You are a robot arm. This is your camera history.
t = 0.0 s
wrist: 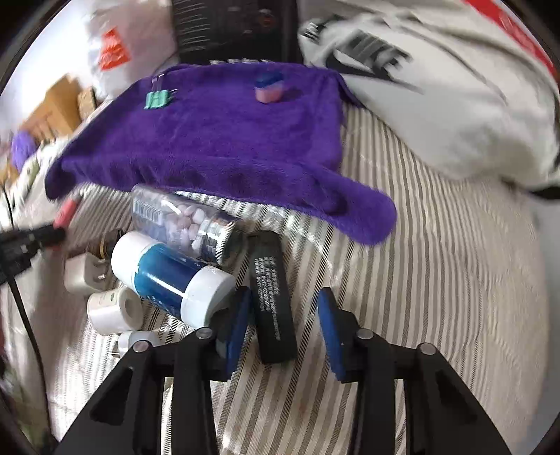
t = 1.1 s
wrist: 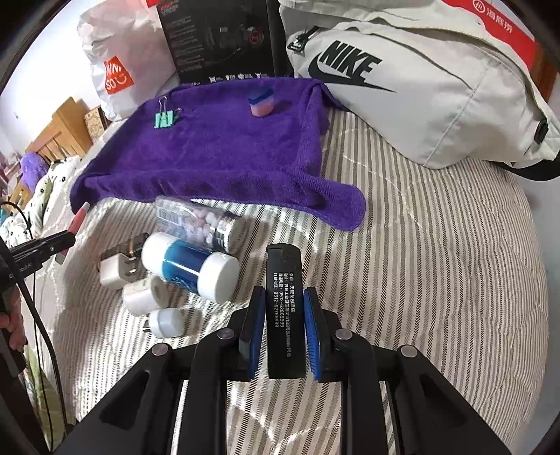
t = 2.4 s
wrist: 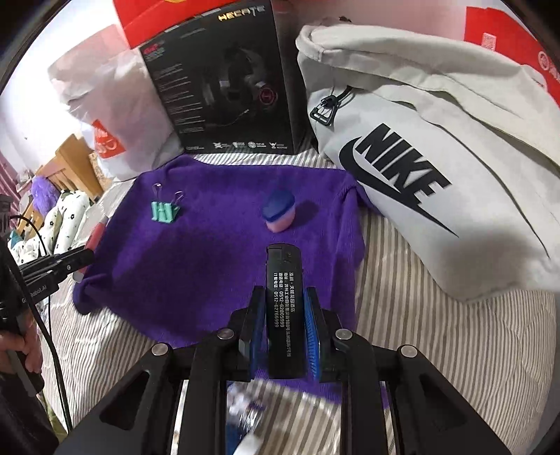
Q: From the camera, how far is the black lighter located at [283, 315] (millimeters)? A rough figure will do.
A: 112
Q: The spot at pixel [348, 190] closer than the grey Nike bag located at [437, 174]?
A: no
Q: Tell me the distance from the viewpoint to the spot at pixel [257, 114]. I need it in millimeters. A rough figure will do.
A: 257
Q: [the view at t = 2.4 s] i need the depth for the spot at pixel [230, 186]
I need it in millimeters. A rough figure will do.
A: 263
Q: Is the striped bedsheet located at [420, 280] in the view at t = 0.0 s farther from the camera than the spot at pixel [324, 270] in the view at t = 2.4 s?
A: no
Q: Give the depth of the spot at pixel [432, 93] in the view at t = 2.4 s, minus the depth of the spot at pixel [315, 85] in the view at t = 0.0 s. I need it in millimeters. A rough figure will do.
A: -88
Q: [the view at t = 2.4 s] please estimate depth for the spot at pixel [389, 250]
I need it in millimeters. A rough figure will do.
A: 206
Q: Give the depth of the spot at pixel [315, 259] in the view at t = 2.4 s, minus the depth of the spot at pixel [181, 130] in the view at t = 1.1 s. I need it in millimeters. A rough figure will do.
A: -59
